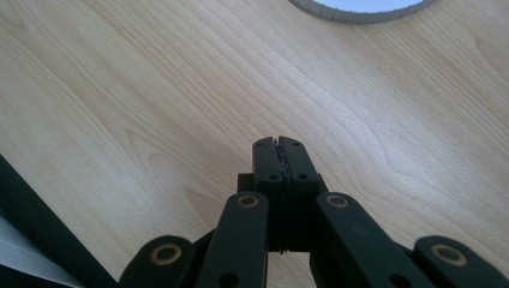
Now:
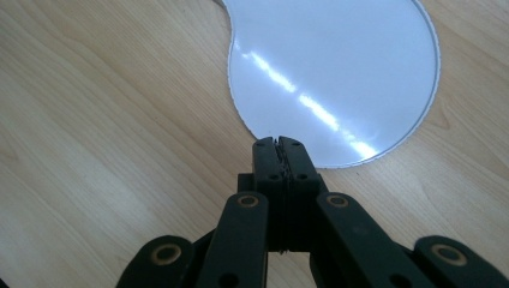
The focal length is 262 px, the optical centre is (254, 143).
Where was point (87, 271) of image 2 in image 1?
[93, 146]
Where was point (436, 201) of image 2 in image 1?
[492, 56]
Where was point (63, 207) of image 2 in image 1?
[70, 77]
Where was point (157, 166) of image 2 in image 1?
[174, 28]
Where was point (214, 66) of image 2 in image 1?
out of view
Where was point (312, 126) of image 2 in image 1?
out of view
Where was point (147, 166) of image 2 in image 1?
[163, 28]
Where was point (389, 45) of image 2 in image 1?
out of view
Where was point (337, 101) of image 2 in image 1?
out of view
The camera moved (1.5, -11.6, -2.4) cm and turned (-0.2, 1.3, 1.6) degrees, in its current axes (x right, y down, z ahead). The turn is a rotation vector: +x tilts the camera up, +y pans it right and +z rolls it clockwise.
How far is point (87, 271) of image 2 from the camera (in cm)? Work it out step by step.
Match in image 1: (93, 146)
Lens distortion: small
Corrected for the turn = (93, 146) rotated by (0.2, -1.3, -1.6) degrees = (85, 150)
Shift in y = 150 - 271 = -121 px
Pixels from centre = 150 - 143 = 7 px
Depth = (focal length * move down - pixels from centre * move ahead) / shift = (262 * (-11.6) - 7 * (-2.4)) / (-121) = (-3039.2 - (-16.8)) / (-121) = -3022.4 / (-121) = 25.0 cm
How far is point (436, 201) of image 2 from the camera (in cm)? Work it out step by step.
Match in image 1: (492, 56)
Lens distortion: small
Corrected for the turn = (492, 56) rotated by (0.2, -1.3, -1.6) degrees = (479, 50)
Shift in y = 50 - 201 = -151 px
Pixels from centre = 50 - 143 = -93 px
Depth = (focal length * move down - pixels from centre * move ahead) / shift = (262 * (-11.6) - (-93) * (-2.4)) / (-151) = (-3039.2 - 223.2) / (-151) = -3262.4 / (-151) = 21.6 cm
